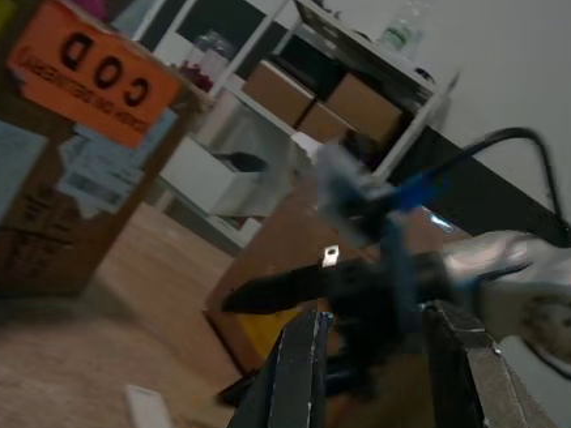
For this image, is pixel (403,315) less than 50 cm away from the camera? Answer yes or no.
Yes
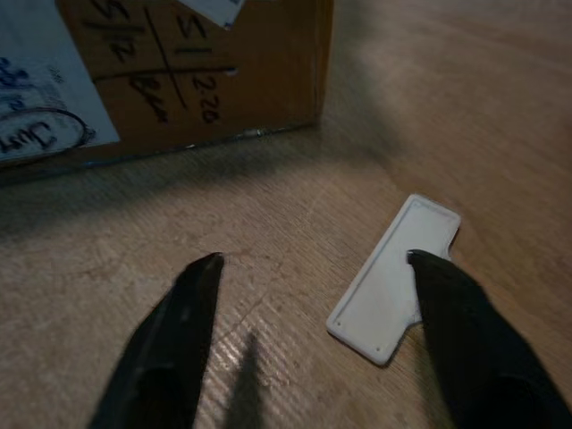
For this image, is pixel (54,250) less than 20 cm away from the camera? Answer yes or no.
Yes
